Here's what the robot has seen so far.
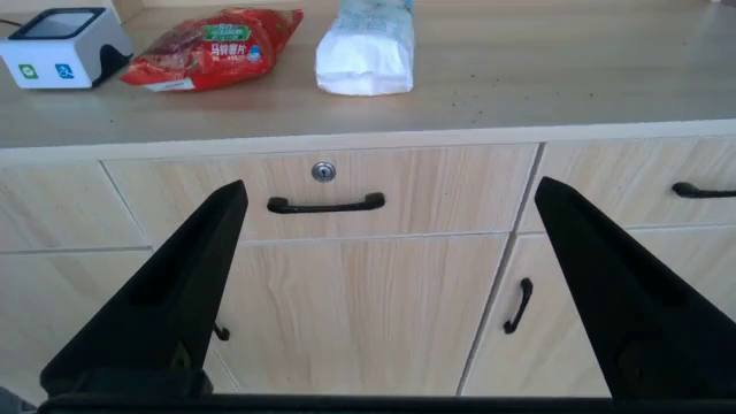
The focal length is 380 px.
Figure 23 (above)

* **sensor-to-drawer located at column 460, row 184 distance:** 39 cm
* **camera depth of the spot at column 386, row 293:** 53 cm
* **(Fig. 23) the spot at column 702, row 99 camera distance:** 39 cm
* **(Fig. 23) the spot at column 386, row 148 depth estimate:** 35 cm
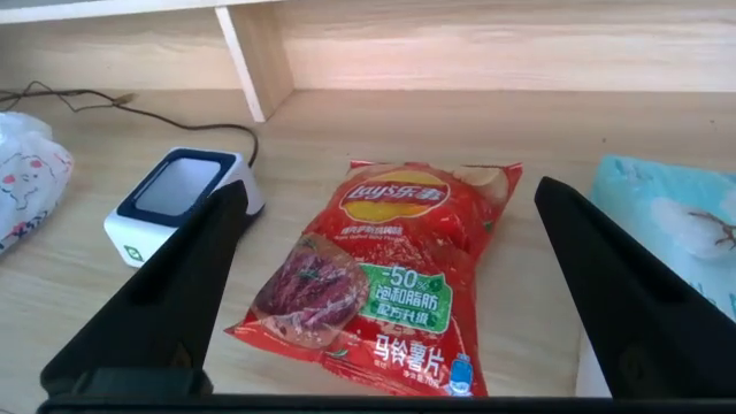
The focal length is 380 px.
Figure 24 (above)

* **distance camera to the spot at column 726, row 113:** 39 cm
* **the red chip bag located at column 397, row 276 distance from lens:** 22 cm
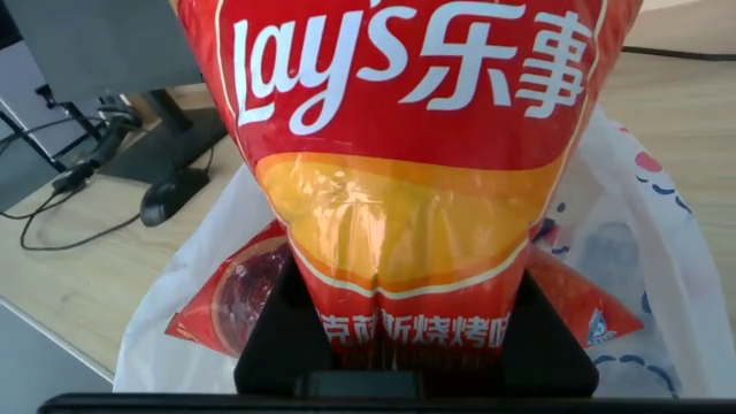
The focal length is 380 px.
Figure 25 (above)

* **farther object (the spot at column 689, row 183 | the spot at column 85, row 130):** The spot at column 85, row 130
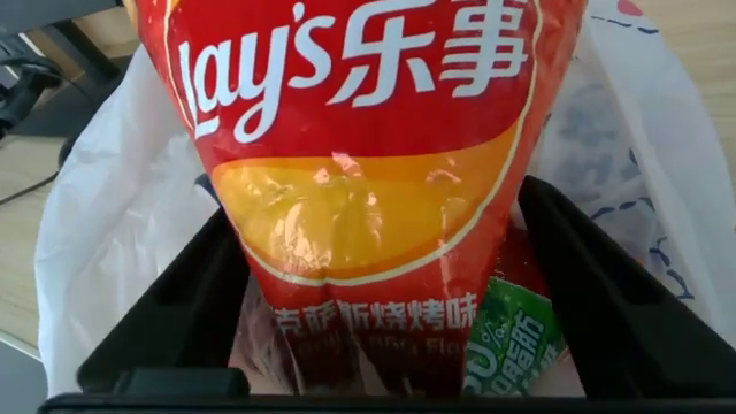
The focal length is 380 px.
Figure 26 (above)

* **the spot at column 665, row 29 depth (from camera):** 22 cm
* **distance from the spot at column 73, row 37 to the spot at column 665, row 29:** 59 cm
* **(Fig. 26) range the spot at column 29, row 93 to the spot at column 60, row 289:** 65 cm
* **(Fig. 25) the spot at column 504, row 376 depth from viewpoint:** 7 cm
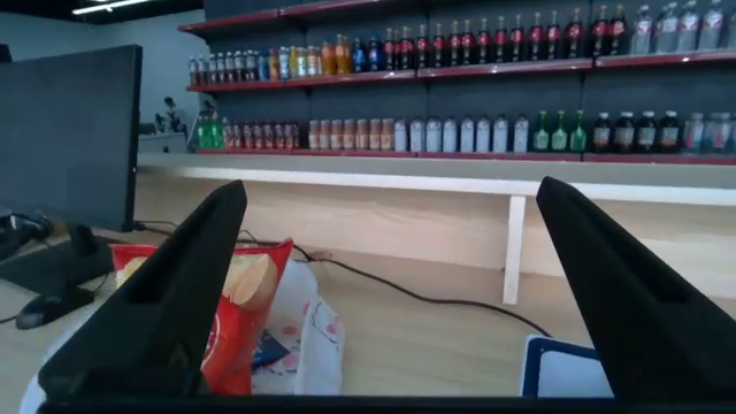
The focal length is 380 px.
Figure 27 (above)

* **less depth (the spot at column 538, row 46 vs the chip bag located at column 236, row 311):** The chip bag located at column 236, row 311
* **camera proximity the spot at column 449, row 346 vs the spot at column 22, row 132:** The spot at column 449, row 346
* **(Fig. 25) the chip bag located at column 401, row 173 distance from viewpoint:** 6 cm
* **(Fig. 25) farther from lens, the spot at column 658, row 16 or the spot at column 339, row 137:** The spot at column 658, row 16
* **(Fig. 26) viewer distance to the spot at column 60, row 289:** 11 cm
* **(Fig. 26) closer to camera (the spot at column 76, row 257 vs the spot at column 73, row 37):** The spot at column 76, row 257
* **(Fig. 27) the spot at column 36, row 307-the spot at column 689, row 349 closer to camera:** The spot at column 689, row 349
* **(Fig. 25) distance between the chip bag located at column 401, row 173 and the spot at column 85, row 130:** 111 cm
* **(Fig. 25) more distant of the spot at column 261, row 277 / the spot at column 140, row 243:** The spot at column 140, row 243
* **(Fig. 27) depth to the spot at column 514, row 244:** 45 cm
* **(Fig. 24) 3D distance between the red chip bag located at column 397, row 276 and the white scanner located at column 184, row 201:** 20 cm
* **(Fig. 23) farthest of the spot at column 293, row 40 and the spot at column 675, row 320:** The spot at column 293, row 40
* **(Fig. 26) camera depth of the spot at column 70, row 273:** 12 cm
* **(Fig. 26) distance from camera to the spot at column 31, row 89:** 57 cm
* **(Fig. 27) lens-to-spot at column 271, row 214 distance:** 71 cm
